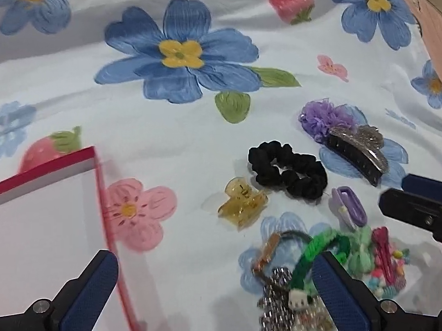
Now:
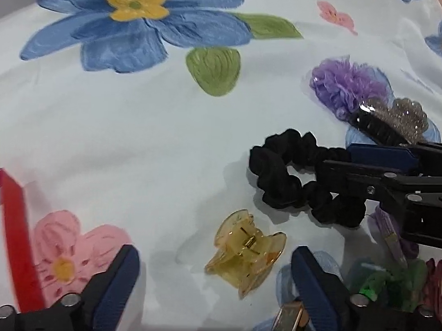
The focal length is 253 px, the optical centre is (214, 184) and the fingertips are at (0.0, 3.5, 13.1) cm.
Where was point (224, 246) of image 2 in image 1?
[230, 195]
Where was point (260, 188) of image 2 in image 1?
[254, 171]
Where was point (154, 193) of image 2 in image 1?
[191, 172]
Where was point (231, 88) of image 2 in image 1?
[242, 119]
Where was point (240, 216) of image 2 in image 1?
[239, 180]
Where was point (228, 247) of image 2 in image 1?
[232, 196]
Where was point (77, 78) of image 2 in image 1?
[142, 102]
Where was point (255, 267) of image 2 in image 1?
[247, 209]
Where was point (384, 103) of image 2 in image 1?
[349, 130]
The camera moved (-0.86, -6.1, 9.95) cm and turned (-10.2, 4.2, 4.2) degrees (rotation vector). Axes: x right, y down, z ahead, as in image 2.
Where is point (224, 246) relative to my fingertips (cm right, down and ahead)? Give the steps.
In image 1: (230, 195)
Lens distortion: small
With the camera's turn undone = (230, 195) rotated by (10.2, -4.2, -4.2) degrees = (211, 149)
Parallax in y = 149 - 246 = -97 px
Pixels from centre = 149 - 184 = -35 px
Depth = (focal length · move down - pixels from centre · move ahead) / parallax = (253 · (-6.1) - (-35) · 9.95) / (-97) = (-1543.3 - (-348.25)) / (-97) = -1195.05 / (-97) = 12.3 cm
Right of the camera = (x - centre x) · depth / focal length = (224 - 214) · 12.3 / 253 = 0.5 cm
Down from the camera = (y - centre y) · depth / focal length = (246 - 184) · 12.3 / 253 = 3.0 cm
Offset = (right, down, depth) - fingertips = (0.5, 3.0, 12.3) - (0.0, 3.5, 13.1) = (0.5, -0.5, -0.8) cm
Between the fingers? yes
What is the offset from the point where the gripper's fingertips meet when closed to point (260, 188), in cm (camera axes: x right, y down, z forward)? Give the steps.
In image 1: (254, 171)
Lens distortion: small
With the camera's turn undone = (254, 171) rotated by (10.2, -4.2, -4.2) degrees = (233, 123)
Parallax in y = 123 - 188 = -65 px
Pixels from centre = 123 - 184 = -61 px
Depth = (focal length · move down - pixels from centre · move ahead) / parallax = (253 · (-6.1) - (-61) · 9.95) / (-65) = (-1543.3 - (-606.95)) / (-65) = -936.35 / (-65) = 14.4 cm
Right of the camera = (x - centre x) · depth / focal length = (260 - 214) · 14.4 / 253 = 2.6 cm
Down from the camera = (y - centre y) · depth / focal length = (188 - 184) · 14.4 / 253 = 0.2 cm
Offset = (right, down, depth) - fingertips = (2.6, 0.2, 14.4) - (0.0, 3.5, 13.1) = (2.6, -3.3, 1.3) cm
Between the fingers? no
